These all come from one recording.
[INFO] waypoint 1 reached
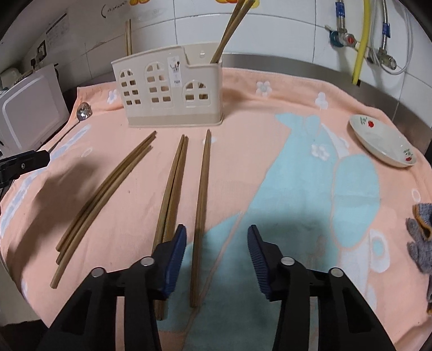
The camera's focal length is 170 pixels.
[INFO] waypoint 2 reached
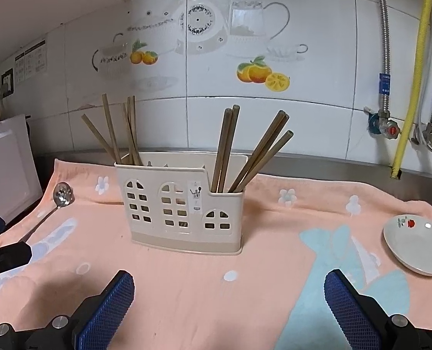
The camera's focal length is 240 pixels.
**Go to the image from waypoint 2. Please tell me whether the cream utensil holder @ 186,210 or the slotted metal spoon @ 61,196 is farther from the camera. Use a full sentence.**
Between the cream utensil holder @ 186,210 and the slotted metal spoon @ 61,196, the greater distance from the camera belongs to the slotted metal spoon.

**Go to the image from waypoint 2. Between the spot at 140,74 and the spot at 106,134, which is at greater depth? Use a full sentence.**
Between the spot at 140,74 and the spot at 106,134, the object deeper in the scene is the spot at 106,134.

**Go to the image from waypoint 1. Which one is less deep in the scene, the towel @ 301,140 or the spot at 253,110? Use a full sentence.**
Between the towel @ 301,140 and the spot at 253,110, the one that comes first in depth is the towel @ 301,140.

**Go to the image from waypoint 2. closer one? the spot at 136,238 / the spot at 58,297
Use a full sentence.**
Of the spot at 136,238 and the spot at 58,297, the lower depth value goes to the spot at 58,297.

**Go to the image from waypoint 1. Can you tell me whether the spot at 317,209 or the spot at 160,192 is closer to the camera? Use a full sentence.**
Of the spot at 160,192 and the spot at 317,209, the one nearer the lens is the spot at 317,209.

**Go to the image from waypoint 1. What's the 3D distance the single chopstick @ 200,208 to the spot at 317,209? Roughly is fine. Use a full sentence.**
The real-world distance between the single chopstick @ 200,208 and the spot at 317,209 is approximately 122 mm.

